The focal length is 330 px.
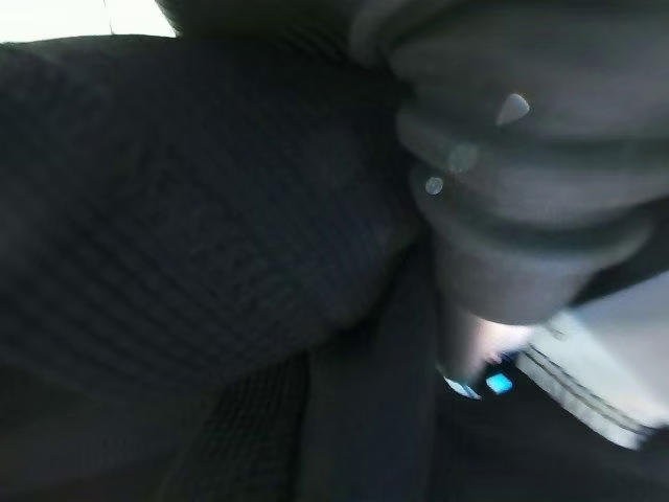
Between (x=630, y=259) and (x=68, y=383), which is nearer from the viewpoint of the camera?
(x=68, y=383)

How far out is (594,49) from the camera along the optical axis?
4.6cm

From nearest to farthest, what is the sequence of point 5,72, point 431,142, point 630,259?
point 5,72
point 431,142
point 630,259

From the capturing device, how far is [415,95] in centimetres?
6.1

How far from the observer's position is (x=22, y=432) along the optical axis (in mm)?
77

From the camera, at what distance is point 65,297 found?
4.2 cm

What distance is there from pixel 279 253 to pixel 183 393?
0.097ft

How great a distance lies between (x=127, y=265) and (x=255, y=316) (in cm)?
2.3

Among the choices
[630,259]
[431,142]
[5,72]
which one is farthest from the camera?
[630,259]

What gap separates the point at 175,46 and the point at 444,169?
48 millimetres

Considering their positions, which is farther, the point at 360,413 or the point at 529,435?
the point at 529,435

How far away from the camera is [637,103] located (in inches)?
1.90

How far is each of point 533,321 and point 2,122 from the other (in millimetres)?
94

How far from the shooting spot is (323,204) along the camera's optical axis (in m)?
0.061

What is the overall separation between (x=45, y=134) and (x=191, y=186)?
17 mm

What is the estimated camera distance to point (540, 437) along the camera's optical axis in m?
0.095

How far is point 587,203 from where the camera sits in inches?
2.06

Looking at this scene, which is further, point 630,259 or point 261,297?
point 630,259

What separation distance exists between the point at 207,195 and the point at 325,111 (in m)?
0.028

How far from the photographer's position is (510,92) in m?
0.050

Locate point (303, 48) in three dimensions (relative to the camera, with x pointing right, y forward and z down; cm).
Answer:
(-0.7, 6.4, -4.3)

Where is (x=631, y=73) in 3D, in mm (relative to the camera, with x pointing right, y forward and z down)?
(41, 46, -28)

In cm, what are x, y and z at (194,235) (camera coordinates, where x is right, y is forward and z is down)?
(-2.2, 4.8, -0.5)
